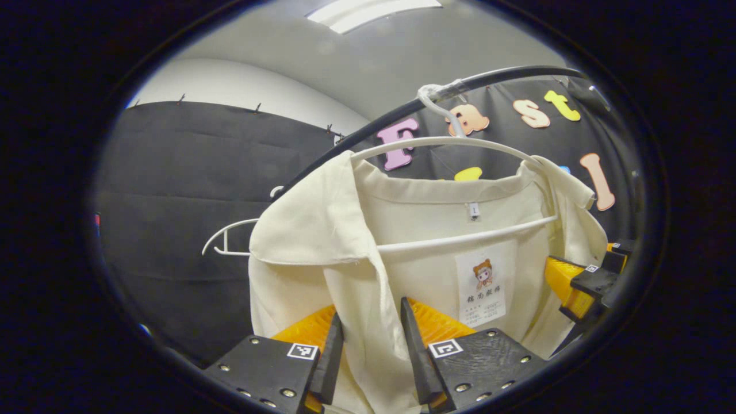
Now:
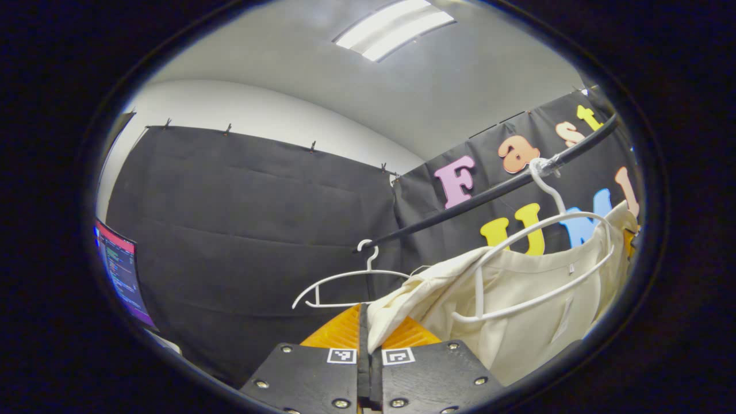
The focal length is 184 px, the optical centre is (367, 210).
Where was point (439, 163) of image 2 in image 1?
[383, 125]
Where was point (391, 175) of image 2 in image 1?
[336, 135]
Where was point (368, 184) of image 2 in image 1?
[309, 142]
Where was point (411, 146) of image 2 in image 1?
[370, 115]
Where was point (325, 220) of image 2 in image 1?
[259, 178]
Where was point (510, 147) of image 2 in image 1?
[458, 114]
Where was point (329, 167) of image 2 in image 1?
[270, 127]
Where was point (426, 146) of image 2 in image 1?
[381, 113]
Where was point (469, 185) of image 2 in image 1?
[409, 146]
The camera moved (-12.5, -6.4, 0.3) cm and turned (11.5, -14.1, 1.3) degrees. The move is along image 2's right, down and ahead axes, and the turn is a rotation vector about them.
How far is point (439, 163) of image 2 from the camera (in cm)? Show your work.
Match in image 1: (383, 125)
Lens distortion: too large to triangulate
Estimated depth ~ 123.6 cm
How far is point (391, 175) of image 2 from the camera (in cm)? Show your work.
Match in image 1: (336, 135)
Lens distortion: too large to triangulate
Estimated depth ~ 174.0 cm
